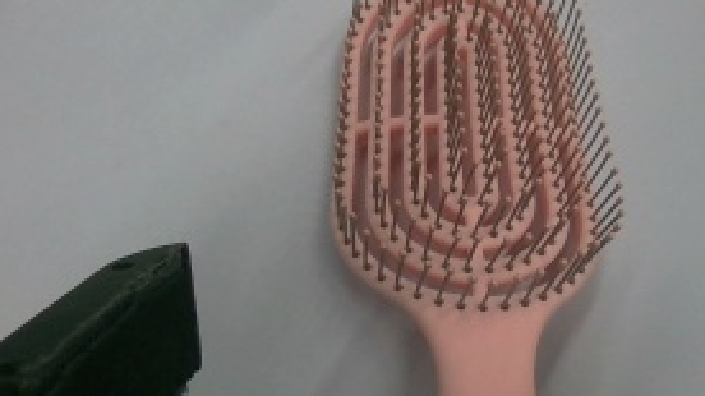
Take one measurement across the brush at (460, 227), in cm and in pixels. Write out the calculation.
Real size ≈ 8.1 cm
Edge pixels: (333, 227), (619, 227)
Size in pixels = 619 − 333 = 286 px
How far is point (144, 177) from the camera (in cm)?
15.9
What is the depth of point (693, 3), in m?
0.203
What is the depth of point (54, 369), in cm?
5.8
